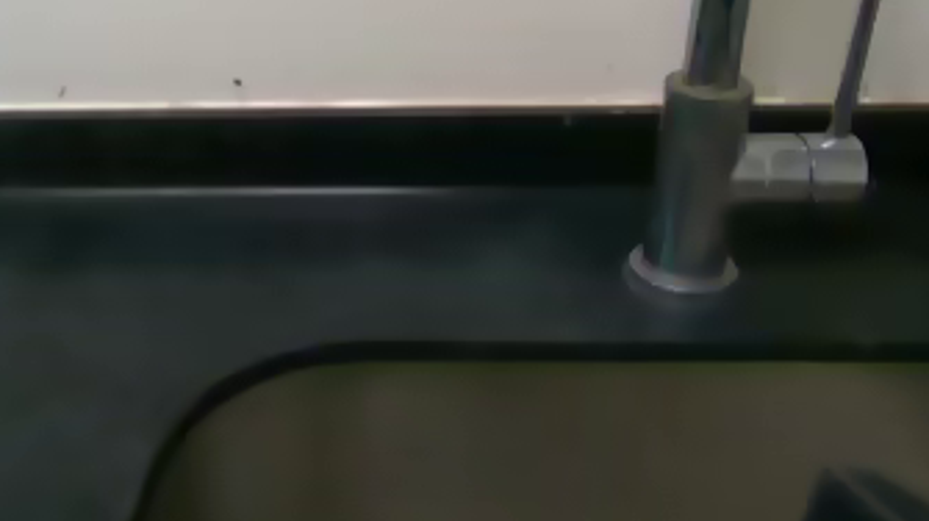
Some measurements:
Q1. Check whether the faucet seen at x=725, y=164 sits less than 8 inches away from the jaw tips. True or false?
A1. False.

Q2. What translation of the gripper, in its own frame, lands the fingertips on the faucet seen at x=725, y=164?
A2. Right by 6.2 inches / down by 4.4 inches / forward by 11.4 inches.

